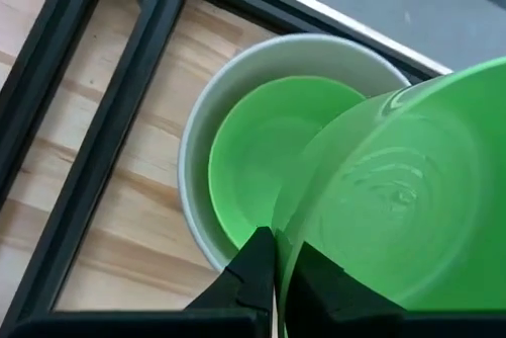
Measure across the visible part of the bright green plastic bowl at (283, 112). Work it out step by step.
Real size: about 10.6 cm
Edge pixels: (215, 213), (318, 77)
Size in pixels = sqrt((318 - 215)^2 + (213 - 77)^2) = 171 px
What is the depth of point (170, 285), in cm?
23.1
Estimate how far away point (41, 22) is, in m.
0.213
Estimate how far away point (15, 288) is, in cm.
20.9
